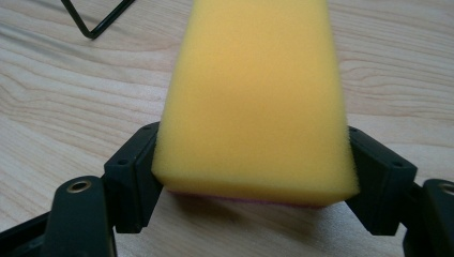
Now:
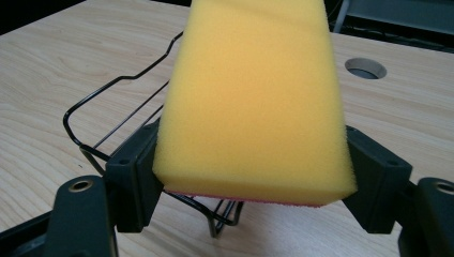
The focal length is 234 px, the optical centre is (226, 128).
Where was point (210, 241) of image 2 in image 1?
[87, 44]
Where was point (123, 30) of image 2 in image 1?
out of view
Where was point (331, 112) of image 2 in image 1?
moved
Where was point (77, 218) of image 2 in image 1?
on the gripper
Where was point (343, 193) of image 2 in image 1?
on the gripper
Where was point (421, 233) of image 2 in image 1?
on the gripper
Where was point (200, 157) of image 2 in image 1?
moved
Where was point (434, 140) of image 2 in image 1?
out of view
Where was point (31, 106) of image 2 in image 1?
out of view
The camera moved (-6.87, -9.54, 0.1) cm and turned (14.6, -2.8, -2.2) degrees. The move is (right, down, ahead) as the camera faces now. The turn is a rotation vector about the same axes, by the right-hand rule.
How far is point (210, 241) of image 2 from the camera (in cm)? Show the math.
Same point in image 1: (87, 44)
Lens distortion: small
Without the rotation = (87, 44) rotated by (-14.6, 2.8, 2.2) degrees = (111, 104)
Parallax in y = 104 - 241 = -137 px
Pixels from centre = 104 - 128 = -24 px
Depth = (focal length · move down - pixels from centre · move ahead) / parallax = (234 · (-9.54) - (-24) · 0.1) / (-137) = (-2232.36 - (-2.4)) / (-137) = -2229.96 / (-137) = 16.3 cm
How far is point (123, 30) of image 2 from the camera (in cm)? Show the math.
Same point in image 1: out of view, so can't triangulate
Depth ≈ 39.0 cm
